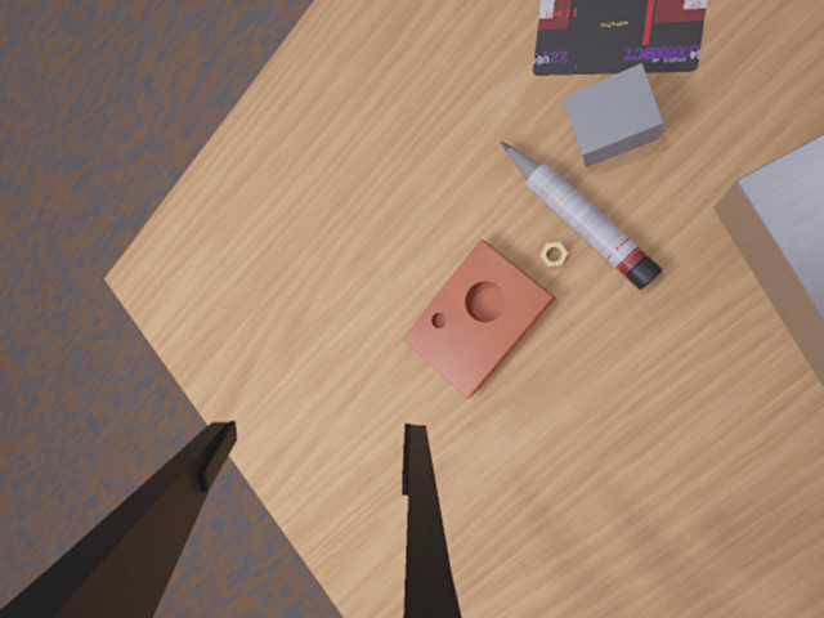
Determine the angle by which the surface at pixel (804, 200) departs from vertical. around 90 deg
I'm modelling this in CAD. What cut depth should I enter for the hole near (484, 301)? around 13 mm
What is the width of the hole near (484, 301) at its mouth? around 24 mm
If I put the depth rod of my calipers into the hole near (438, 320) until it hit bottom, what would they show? around 7 mm
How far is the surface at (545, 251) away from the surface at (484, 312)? around 50 mm
